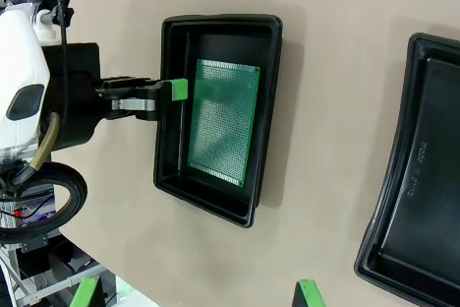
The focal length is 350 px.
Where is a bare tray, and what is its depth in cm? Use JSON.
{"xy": [444, 181], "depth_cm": 21.9}
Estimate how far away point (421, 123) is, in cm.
22.2
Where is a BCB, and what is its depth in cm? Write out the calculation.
Pixel: (223, 121)
Opposite edges: (215, 176), (229, 63)
Size in pixels = sqrt((229 - 215)^2 + (176 - 63)^2) = 114 px
True size: about 11.9 cm
Distance = focal length * true size / size in pixels = 350 * 11.9 / 114 = 36.5 cm
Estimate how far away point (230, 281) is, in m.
0.40
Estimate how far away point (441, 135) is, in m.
0.21
